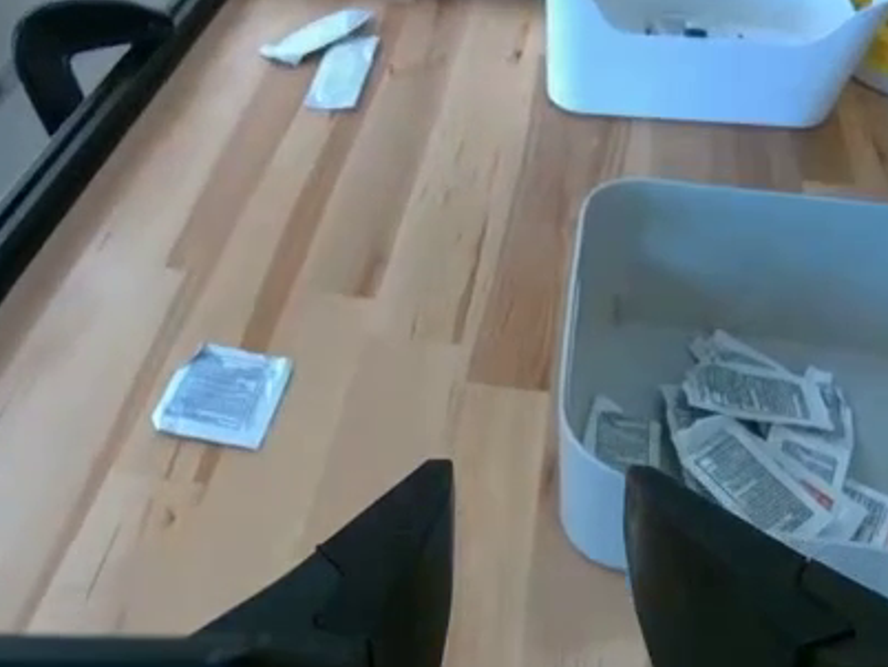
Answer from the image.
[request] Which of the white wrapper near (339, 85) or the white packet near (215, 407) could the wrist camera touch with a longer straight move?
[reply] the white wrapper
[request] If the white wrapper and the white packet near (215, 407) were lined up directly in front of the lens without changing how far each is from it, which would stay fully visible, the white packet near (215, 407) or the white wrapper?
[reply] the white packet
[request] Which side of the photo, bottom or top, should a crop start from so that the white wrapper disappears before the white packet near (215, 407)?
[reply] top
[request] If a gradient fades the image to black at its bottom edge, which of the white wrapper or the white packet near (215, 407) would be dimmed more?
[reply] the white packet
